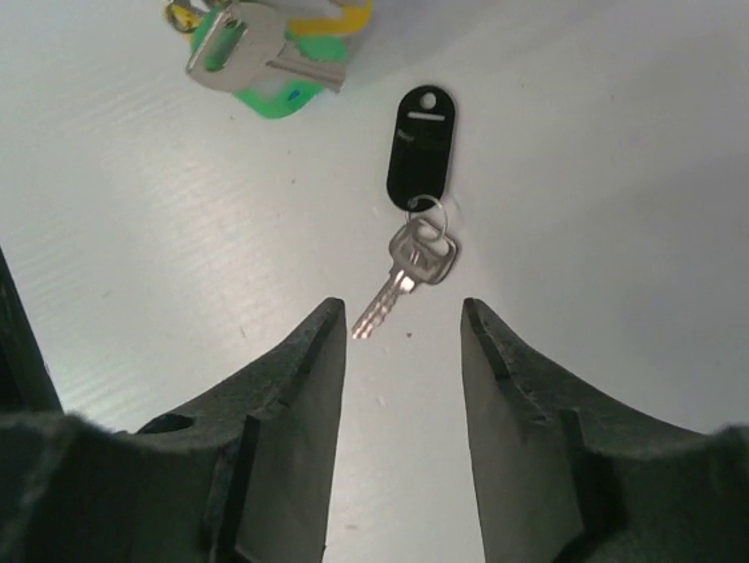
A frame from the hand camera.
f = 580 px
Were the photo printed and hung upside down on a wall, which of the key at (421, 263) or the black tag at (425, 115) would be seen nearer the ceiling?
The key.
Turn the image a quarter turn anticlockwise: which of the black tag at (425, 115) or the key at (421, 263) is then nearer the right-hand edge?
The key.
